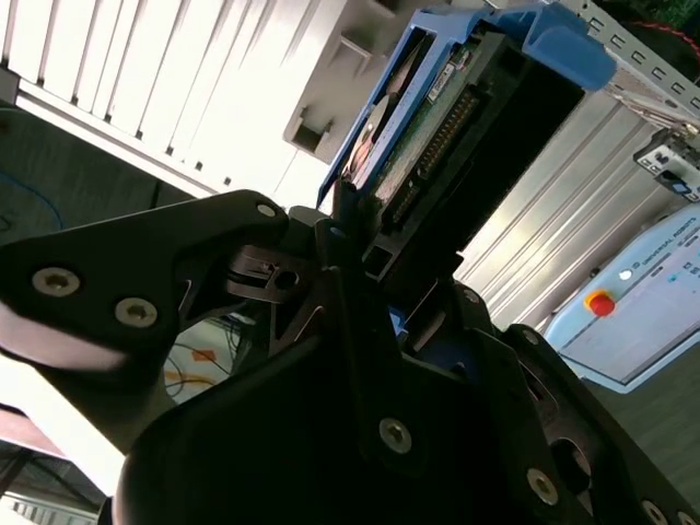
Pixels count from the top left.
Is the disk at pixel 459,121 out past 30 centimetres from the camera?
No.

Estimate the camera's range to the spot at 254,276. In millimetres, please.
109 millimetres.

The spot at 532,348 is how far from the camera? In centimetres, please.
11.9 centimetres.

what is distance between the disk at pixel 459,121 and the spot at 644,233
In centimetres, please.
56.1 centimetres.

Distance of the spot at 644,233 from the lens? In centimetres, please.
54.9 centimetres.

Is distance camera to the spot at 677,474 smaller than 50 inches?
No.

